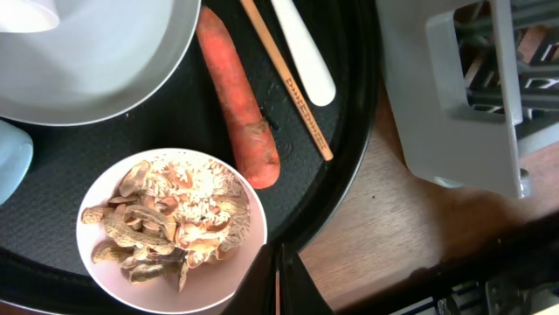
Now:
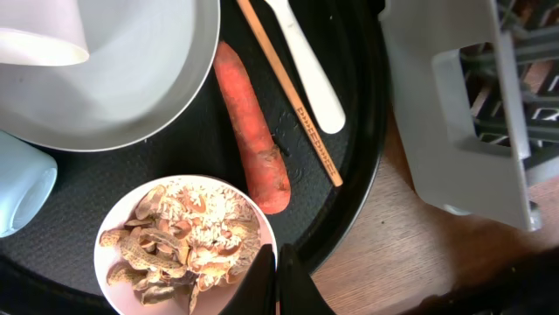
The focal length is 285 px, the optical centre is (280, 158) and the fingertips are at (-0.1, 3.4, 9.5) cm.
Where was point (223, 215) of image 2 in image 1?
[211, 191]
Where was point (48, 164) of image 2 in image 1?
[22, 139]
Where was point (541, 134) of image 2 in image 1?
[533, 102]
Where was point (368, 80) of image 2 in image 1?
[359, 50]
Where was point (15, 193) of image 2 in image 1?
out of view
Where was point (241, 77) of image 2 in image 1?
[226, 45]
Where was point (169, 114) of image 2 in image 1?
[150, 85]
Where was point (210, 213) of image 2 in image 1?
[198, 189]
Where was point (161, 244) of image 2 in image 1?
[147, 221]
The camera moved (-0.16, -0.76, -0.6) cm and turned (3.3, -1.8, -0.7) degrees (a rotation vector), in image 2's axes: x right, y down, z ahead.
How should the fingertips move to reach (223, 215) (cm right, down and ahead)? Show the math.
Match in image 1: (211, 191)
Lens distortion: small
With the camera's turn undone = (211, 191) rotated by (-3.3, 1.8, 0.7) degrees = (219, 207)
Disparity in y = 207 - 215 = -8 px, too small to triangulate
Depth ≈ 21.3 cm
Right of the camera = (x - centre x) · depth / focal length = (223 - 280) · 21.3 / 285 = -4.3 cm
Down from the camera = (y - centre y) · depth / focal length = (215 - 158) · 21.3 / 285 = 4.3 cm
Offset = (right, down, depth) - fingertips = (-4.3, 4.3, 21.3) - (-0.1, 3.4, 9.5) = (-4.2, 0.9, 11.8) cm
Between the fingers? no
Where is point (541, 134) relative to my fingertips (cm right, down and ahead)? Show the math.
Match in image 1: (533, 102)
Lens distortion: small
With the camera's turn undone = (533, 102) rotated by (-3.3, 1.8, 0.7) degrees = (548, 121)
Disparity in y = 121 - 134 = -13 px
Pixels from centre = 121 - 158 = -37 px
Depth = (focal length · move down - pixels from centre · move ahead) / disparity = (285 · (-0.76) - (-37) · (-0.6)) / (-13) = (-216.6 - 22.2) / (-13) = -238.8 / (-13) = 18.4 cm
Right of the camera ≈ 17.2 cm
Down from the camera ≈ -1.6 cm
Offset = (right, down, depth) - fingertips = (17.2, -1.6, 18.4) - (-0.1, 3.4, 9.5) = (17.3, -5.0, 8.9) cm
Between the fingers? no
